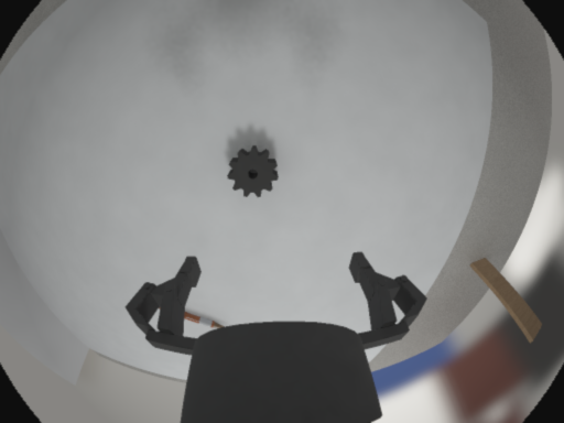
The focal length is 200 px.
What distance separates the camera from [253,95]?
0.167 metres

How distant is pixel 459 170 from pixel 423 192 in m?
0.088

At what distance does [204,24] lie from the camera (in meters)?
0.123

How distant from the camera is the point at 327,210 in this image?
232mm

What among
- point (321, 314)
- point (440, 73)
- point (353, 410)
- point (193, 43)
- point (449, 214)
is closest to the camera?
point (353, 410)

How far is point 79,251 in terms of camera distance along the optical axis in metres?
0.231

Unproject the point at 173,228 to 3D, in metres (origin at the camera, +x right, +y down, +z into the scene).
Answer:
(-0.137, 0.022, 0.226)

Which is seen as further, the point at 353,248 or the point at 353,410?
the point at 353,248

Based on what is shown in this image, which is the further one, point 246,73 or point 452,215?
point 452,215

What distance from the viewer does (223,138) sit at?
0.183 m

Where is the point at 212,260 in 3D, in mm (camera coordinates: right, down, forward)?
(-95, 67, 253)

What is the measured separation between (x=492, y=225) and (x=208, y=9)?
9.128ft

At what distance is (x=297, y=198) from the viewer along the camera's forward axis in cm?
22.2

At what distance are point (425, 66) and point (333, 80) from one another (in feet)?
0.439

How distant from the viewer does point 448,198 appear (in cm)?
24.2

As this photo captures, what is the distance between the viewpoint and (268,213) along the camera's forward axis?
8.93 inches

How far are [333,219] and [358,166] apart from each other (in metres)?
0.071
